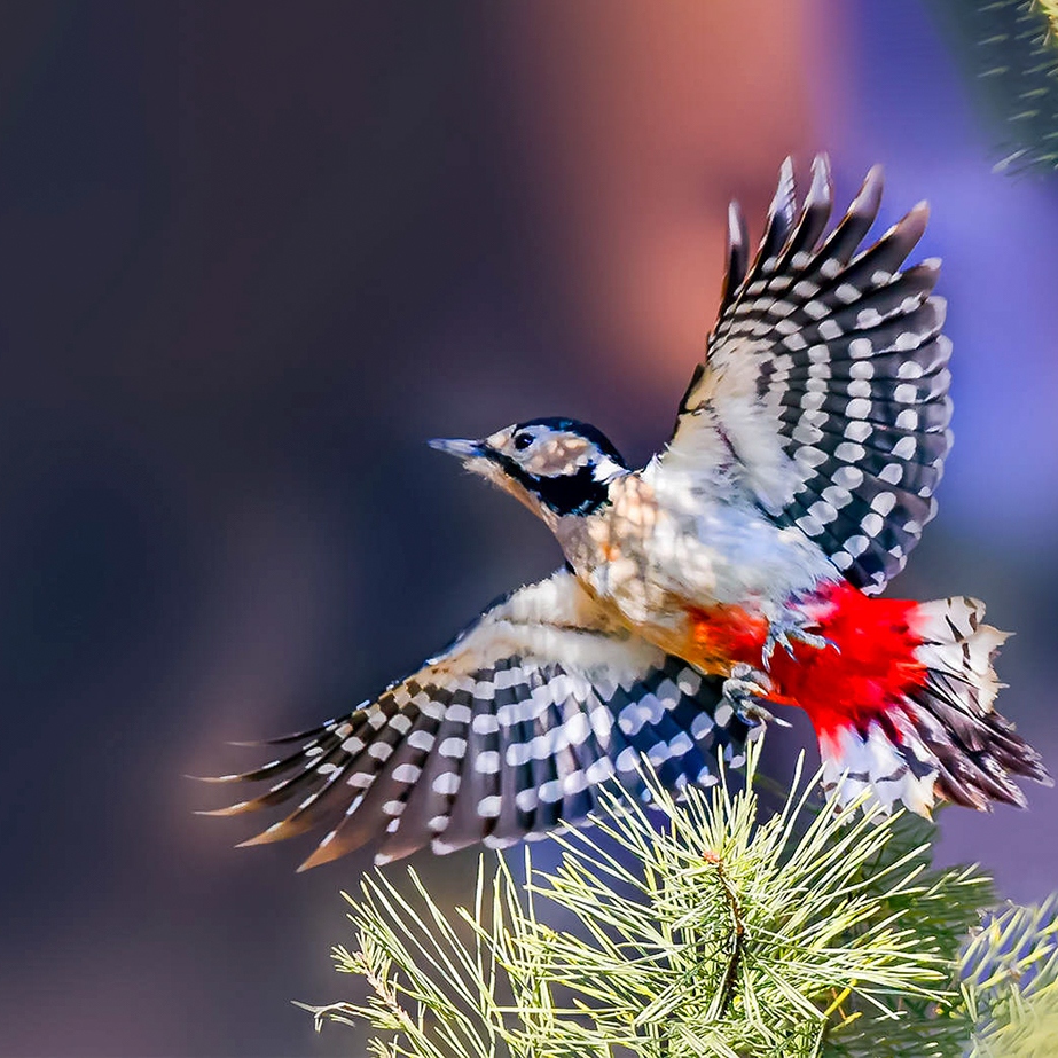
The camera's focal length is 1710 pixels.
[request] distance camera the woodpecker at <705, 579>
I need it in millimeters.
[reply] About 539 mm.
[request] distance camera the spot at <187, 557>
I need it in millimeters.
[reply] About 528 mm.
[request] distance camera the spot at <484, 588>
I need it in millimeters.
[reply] About 540 mm.
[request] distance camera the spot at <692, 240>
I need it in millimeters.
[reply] About 554 mm.
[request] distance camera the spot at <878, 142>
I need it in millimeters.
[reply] About 563 mm.
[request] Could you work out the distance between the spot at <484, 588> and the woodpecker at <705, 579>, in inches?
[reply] About 2.7 in.
